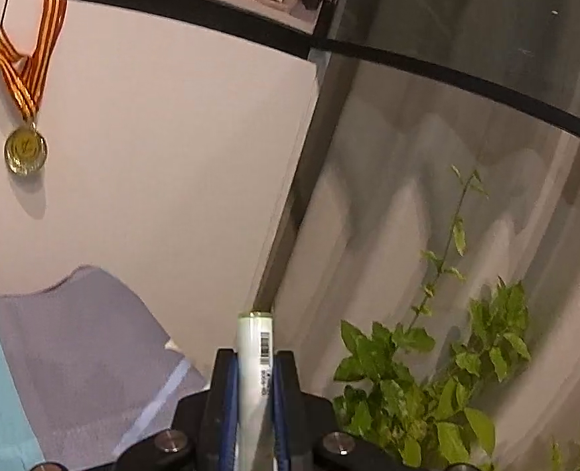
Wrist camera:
Camera distance of point (23, 266)? A rough figure will do.
491 millimeters

Camera-to-point (302, 145) range? A rough figure will do.
740 millimeters

Now determine: point (579, 335) or the barcode sticker seen at (263, 358), which is farther from the camera?
point (579, 335)

Point (28, 278) — depth? A rough figure will do.
504 millimeters

Point (216, 345) — depth? A rough figure will do.
841 millimeters

Could you check if point (376, 349) is closer to the camera than 900 millimeters?
yes

How far apart, point to point, are point (579, 335) and the barcode sticker seen at (263, 358)? A rough figure will do.
579 millimeters

distance camera point (298, 463)
A rough figure will do.
71 millimeters

